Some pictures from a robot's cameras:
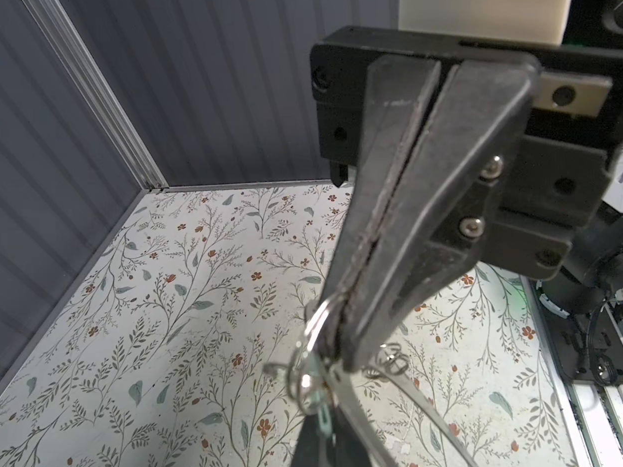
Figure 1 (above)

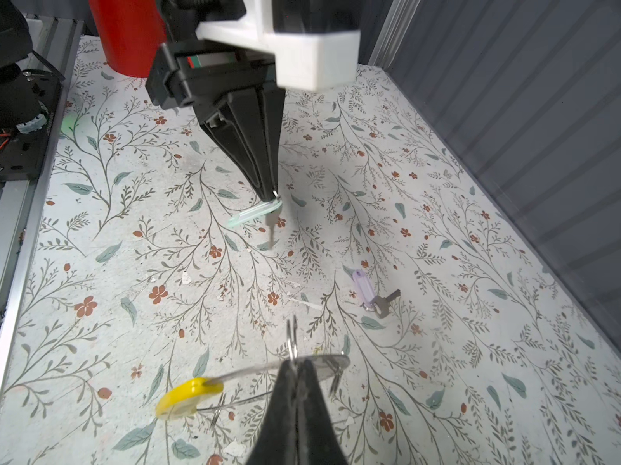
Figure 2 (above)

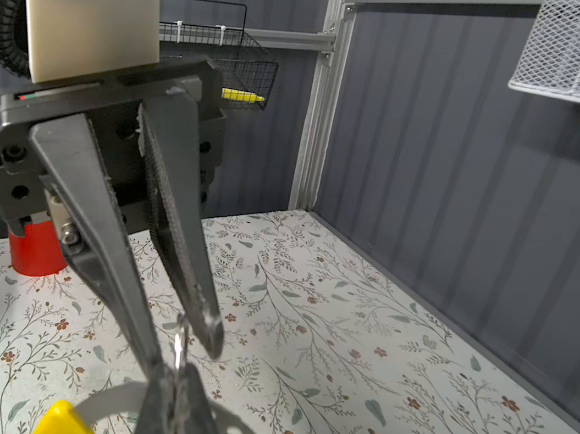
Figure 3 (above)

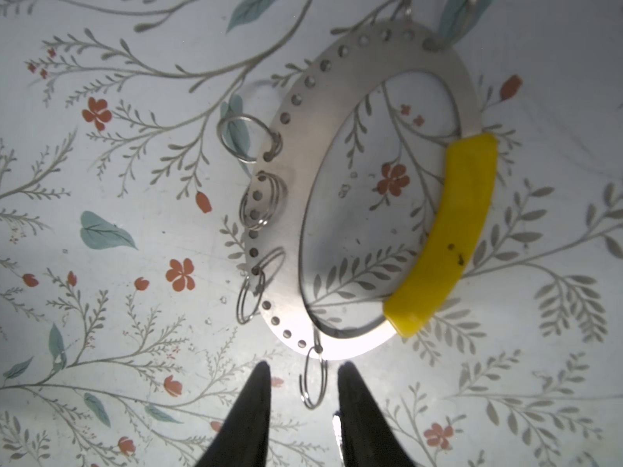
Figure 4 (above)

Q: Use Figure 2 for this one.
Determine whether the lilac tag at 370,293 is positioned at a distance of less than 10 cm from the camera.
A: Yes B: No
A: B
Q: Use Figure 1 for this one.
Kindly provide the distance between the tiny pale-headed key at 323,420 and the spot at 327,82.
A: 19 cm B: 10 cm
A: B
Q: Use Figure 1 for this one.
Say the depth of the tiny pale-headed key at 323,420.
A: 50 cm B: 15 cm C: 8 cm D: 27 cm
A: C
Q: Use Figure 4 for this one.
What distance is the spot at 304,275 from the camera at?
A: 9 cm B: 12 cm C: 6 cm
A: B
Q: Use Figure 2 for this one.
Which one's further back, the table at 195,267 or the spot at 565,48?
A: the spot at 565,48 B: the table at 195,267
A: A
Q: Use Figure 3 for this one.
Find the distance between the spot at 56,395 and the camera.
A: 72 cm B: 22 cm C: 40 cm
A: C
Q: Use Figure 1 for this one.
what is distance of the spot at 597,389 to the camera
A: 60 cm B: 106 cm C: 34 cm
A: C
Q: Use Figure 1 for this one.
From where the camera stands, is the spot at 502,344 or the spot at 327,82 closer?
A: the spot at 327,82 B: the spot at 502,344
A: A
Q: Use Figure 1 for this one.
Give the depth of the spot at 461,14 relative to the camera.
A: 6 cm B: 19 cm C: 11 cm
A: C
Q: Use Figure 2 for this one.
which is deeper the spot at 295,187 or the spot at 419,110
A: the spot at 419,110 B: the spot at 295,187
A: A
